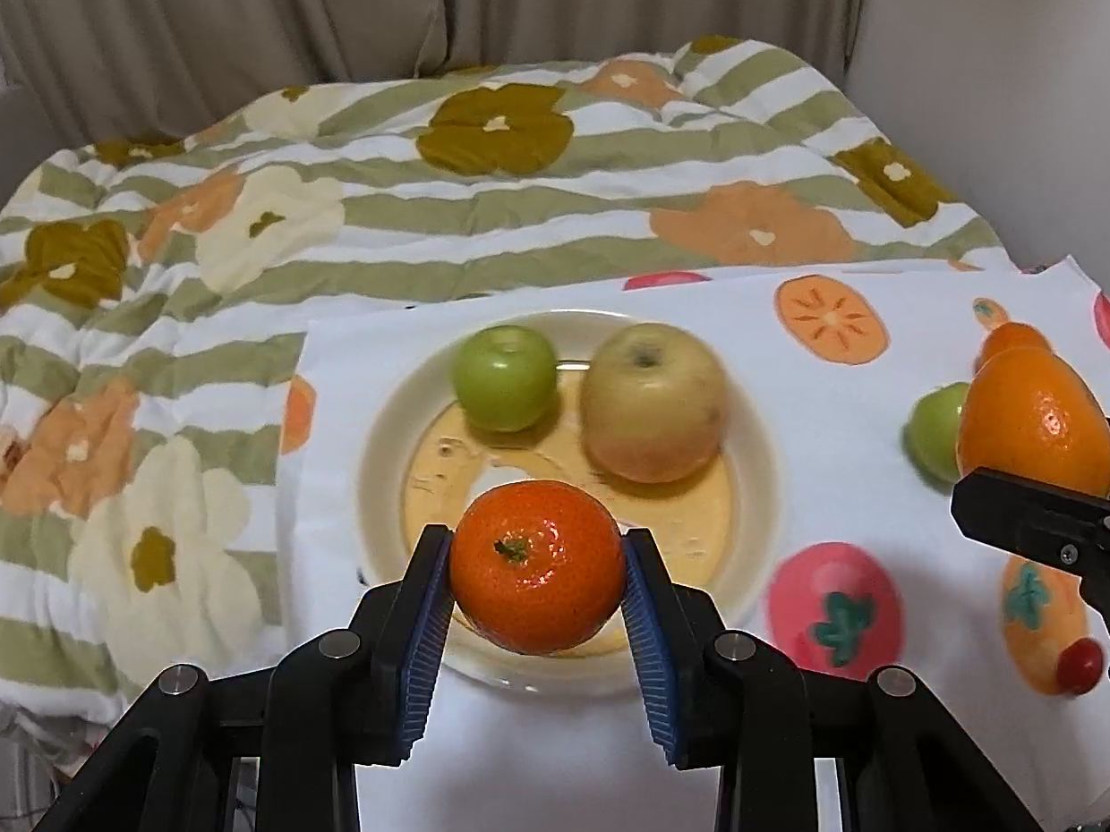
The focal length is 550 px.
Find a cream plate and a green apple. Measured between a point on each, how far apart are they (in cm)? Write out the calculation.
Cream plate: at (425, 465), depth ≈ 27.1 cm
Green apple: at (505, 369), depth ≈ 25.2 cm
Difference across the image ≈ 6.3 cm
Depth difference = 27.1 - 25.2 = 1.9 cm
Distance = √(difference across the image² + depth difference²) = √(6.3² + 1.9²) = 6.6 cm
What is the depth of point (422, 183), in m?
0.768
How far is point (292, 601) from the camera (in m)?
0.229
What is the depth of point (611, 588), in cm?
10.5
